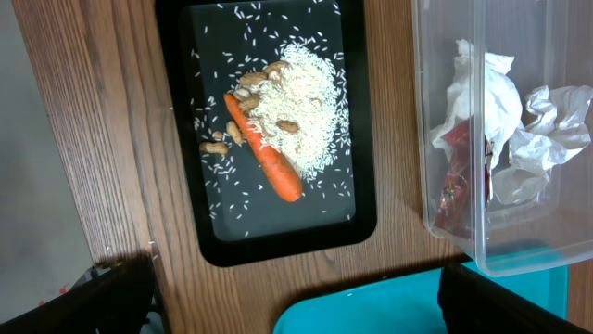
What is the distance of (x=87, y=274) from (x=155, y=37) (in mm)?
250

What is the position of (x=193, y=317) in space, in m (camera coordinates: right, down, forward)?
(-0.122, 0.175, 0.349)

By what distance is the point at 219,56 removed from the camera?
0.299 meters

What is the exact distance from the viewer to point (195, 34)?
0.293m

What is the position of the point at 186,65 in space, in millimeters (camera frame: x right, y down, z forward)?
(-110, -101, 296)

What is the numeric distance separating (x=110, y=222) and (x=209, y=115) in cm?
15.2

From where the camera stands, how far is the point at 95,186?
302 millimetres

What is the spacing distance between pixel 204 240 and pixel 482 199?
27.9cm

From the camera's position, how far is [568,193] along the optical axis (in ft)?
1.184

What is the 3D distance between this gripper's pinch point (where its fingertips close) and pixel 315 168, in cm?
24.5

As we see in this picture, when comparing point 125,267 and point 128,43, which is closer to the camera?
point 125,267

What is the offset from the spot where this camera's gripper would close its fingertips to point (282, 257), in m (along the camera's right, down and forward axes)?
(-0.017, 0.071, 0.258)

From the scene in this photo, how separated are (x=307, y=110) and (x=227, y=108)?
0.269 feet

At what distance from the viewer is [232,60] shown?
301 mm

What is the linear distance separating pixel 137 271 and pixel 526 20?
0.457 meters

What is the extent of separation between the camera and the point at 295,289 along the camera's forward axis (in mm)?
364

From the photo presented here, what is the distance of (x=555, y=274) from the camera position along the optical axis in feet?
1.369

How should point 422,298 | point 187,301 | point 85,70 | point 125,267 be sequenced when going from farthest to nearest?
1. point 422,298
2. point 187,301
3. point 85,70
4. point 125,267

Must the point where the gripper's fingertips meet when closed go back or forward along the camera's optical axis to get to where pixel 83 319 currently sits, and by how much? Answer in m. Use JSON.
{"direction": "back", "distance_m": 0.030}

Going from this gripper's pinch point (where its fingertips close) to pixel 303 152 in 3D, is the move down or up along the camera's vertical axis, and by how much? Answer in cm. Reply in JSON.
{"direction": "up", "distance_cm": 5.0}

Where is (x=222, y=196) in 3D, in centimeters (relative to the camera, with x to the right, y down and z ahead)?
(-8.1, 3.1, 32.6)

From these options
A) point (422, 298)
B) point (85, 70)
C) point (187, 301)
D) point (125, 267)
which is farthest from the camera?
point (422, 298)

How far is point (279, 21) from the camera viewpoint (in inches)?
11.93

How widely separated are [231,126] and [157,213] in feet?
0.400

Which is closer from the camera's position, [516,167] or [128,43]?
[128,43]

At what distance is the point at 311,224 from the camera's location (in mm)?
352

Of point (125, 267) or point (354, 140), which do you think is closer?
point (125, 267)
